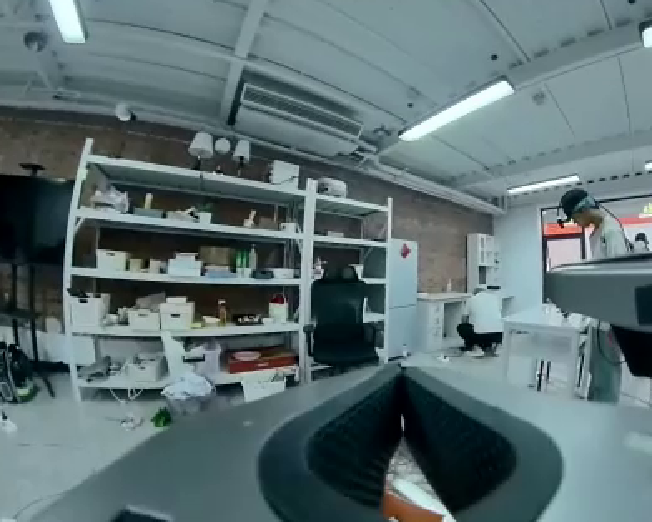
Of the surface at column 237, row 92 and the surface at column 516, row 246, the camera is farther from the surface at column 516, row 246.
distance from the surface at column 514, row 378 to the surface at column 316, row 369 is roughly 6.8 feet
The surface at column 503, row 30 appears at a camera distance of 3.5 feet.
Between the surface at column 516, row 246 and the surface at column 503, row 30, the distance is 15.5 feet.
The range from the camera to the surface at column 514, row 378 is 6.6 feet.
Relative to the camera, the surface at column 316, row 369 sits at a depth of 8.5 feet.
